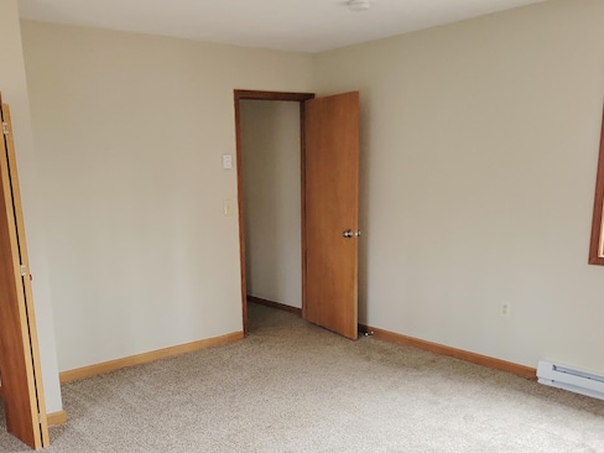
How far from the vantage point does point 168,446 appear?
2.50m

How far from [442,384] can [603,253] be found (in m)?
1.29

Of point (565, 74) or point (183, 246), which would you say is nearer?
point (565, 74)

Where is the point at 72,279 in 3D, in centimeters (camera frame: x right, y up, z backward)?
(-160, -37, -321)

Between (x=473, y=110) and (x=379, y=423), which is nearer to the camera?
(x=379, y=423)

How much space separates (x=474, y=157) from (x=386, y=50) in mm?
1112

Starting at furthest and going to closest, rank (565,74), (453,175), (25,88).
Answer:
(453,175), (565,74), (25,88)

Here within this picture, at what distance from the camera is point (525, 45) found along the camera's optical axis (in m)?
3.07

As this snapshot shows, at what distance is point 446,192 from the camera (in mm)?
3560

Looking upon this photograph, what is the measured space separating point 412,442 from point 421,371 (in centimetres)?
90

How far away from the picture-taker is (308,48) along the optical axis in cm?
402

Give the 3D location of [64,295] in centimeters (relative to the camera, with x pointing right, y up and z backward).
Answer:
(-165, -48, -320)

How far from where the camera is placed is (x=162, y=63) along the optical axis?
11.2ft

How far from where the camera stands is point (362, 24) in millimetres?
3268

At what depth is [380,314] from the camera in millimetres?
4092

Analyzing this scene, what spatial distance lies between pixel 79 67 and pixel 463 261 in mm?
3018

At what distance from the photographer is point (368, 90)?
3.90 metres

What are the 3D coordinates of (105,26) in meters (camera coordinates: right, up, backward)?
(-1.32, 1.34, -3.10)

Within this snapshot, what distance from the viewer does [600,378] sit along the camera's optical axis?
118 inches

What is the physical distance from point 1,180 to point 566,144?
3176mm

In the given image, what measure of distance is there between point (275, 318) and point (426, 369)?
5.40ft

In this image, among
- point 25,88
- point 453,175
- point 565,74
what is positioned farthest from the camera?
point 453,175
